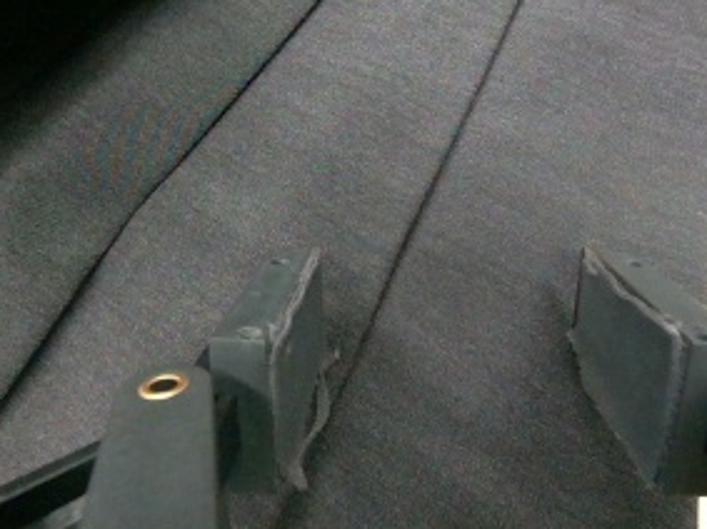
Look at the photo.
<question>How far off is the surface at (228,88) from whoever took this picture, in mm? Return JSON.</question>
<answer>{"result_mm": 131}</answer>
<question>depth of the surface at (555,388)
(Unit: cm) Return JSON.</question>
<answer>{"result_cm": 9.1}</answer>
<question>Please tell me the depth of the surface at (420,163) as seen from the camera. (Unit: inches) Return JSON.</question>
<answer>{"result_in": 4.8}</answer>
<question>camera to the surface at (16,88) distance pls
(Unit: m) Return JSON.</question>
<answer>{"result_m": 0.138}</answer>
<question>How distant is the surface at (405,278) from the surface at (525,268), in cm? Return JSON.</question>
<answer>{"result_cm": 2.3}</answer>
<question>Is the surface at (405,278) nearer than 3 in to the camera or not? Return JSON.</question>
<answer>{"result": false}</answer>
